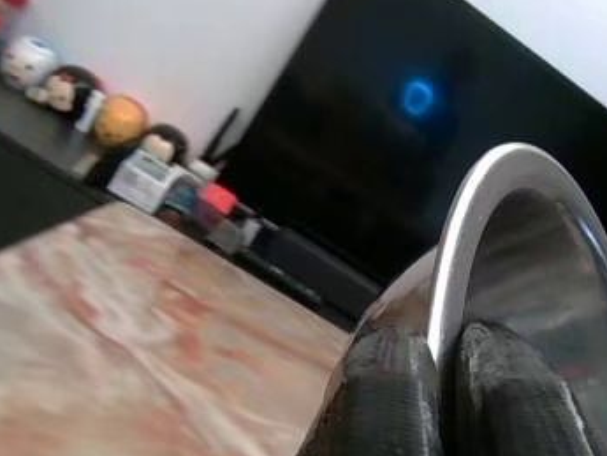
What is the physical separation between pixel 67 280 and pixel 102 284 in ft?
0.107

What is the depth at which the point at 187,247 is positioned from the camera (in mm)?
791

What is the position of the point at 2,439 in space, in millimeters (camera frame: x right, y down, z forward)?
(-143, 102, 354)

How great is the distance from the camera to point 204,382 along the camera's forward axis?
0.519 m

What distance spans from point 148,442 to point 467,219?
34.8cm

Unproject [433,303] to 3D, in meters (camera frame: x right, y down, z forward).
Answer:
(0.018, 0.010, 0.096)

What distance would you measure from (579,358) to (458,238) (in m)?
0.103

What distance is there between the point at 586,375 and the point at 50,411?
0.301 metres

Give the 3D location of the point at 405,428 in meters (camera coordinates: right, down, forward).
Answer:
(0.009, 0.019, 0.065)

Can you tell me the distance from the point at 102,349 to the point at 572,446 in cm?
45.5

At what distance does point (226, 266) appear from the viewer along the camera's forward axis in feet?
2.637

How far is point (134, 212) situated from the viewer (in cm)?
80.3

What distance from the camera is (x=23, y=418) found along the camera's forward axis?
1.236ft

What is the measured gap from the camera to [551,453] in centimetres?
6.2

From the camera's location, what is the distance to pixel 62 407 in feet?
1.320

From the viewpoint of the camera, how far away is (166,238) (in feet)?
2.554

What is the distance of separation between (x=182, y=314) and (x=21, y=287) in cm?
14.3

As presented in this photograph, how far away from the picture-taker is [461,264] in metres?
0.103
